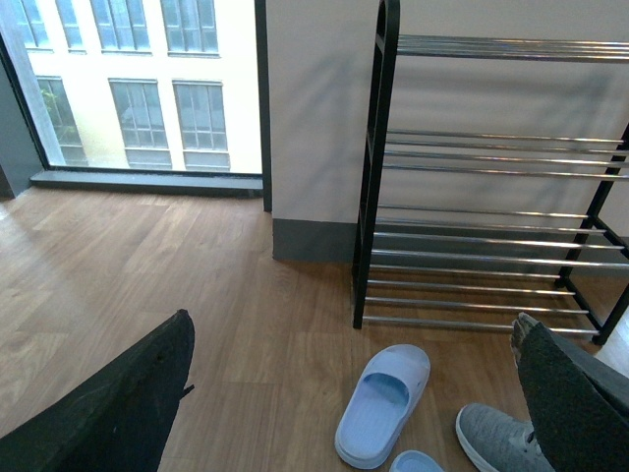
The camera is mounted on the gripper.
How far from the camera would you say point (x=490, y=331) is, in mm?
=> About 775 mm.
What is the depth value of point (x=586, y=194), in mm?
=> About 817 mm.
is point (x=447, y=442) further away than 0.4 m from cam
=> Yes.
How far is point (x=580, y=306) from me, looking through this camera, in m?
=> About 0.830 m.
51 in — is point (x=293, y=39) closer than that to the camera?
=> Yes.
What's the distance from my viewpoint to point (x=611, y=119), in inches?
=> About 27.9 in.
